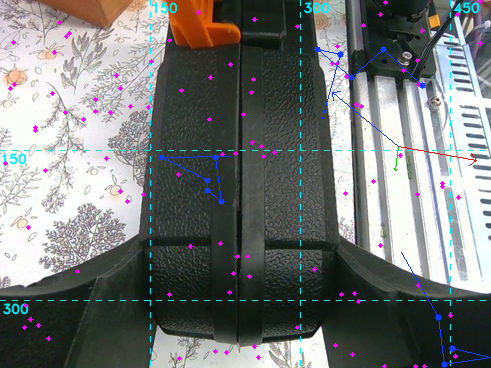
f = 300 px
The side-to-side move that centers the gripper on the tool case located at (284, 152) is 1.6 cm to the right.
